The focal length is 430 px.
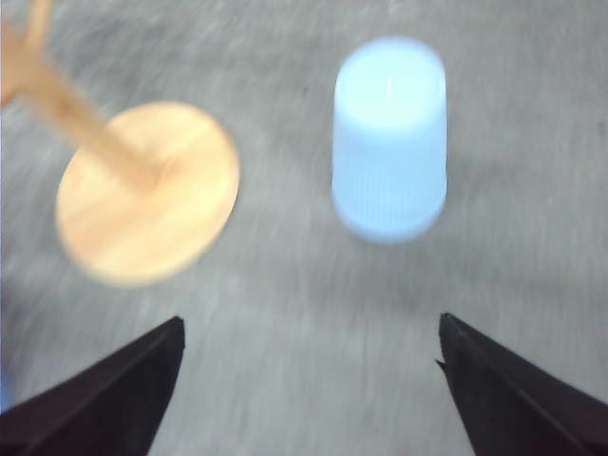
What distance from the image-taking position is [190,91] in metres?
0.384

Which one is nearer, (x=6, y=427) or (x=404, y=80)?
(x=6, y=427)

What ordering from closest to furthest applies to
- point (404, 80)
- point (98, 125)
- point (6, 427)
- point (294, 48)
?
1. point (6, 427)
2. point (404, 80)
3. point (98, 125)
4. point (294, 48)

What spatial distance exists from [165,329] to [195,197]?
0.226 metres

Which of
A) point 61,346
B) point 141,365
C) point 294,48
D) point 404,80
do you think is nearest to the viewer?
point 141,365

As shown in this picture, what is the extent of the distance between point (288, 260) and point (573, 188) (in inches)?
8.03

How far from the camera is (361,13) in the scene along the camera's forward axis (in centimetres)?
38.6

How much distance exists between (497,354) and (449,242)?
0.205 m

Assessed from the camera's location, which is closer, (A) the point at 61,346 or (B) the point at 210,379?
(B) the point at 210,379

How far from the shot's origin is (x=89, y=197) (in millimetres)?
343

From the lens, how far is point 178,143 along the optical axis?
349mm

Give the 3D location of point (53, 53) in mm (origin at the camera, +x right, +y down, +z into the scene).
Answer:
(-259, -173, 431)

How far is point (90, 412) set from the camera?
0.079 metres

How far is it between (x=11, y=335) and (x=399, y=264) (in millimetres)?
292

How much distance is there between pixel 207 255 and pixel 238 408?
0.362ft

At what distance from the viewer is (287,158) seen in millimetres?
343

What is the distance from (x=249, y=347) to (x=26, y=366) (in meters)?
0.167

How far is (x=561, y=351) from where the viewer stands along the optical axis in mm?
262

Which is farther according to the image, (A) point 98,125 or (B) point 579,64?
(B) point 579,64

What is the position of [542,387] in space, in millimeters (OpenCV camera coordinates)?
(45, 32, 85)

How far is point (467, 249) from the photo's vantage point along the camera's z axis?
293 mm

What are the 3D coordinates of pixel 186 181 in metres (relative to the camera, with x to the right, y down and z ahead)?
(-0.098, -0.035, 0.335)

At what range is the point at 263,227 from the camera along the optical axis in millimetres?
324
